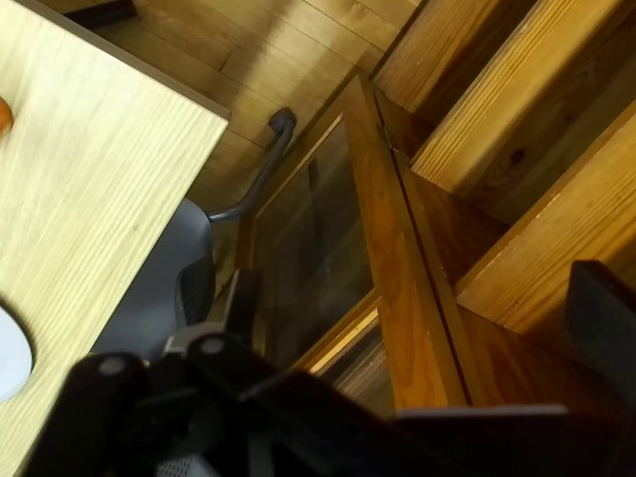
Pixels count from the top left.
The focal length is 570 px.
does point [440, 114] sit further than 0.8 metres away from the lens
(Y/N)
Y.
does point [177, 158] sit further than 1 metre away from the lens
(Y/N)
N.
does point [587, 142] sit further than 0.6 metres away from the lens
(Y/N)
Y.
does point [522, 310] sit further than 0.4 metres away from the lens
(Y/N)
Y.
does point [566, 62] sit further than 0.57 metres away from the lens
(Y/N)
Y.
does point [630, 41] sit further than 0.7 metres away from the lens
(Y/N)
Y.
